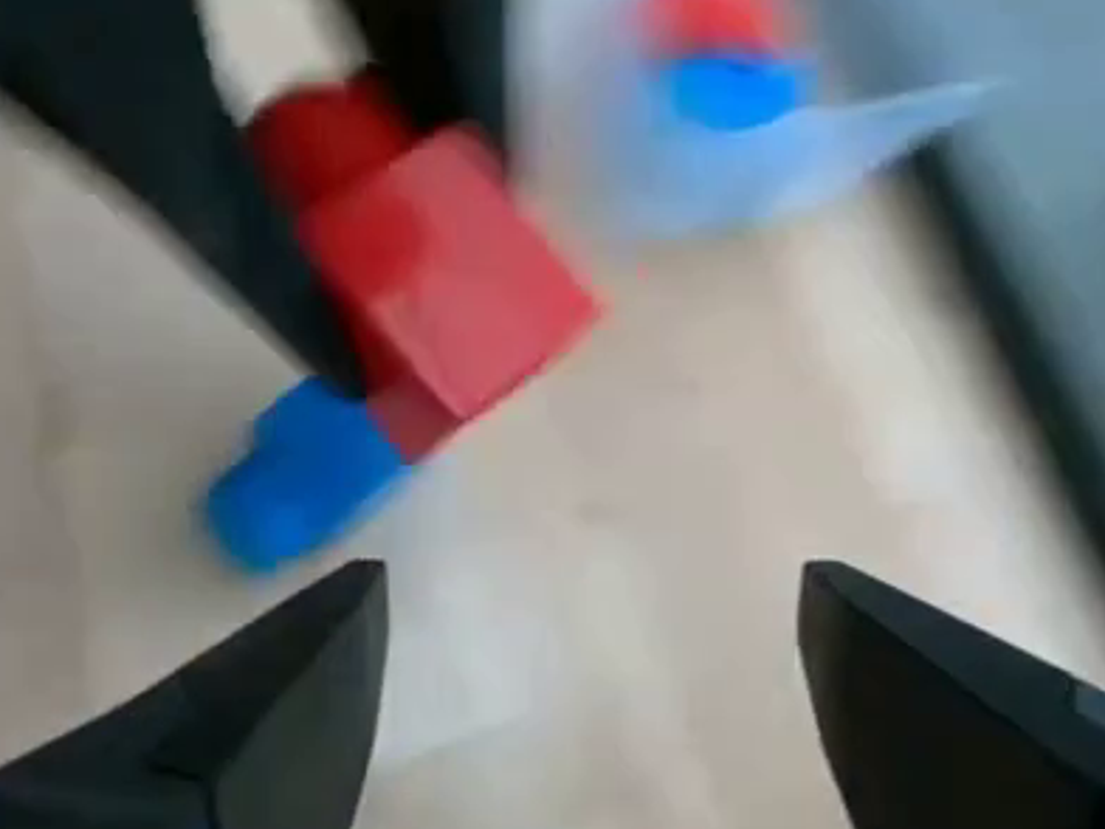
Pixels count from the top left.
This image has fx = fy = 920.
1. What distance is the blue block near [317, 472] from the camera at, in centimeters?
~21 centimeters.
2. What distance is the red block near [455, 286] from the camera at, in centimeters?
~14 centimeters.
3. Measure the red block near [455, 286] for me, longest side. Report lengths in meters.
~0.06 meters.
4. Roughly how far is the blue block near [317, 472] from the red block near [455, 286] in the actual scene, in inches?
~3 inches.
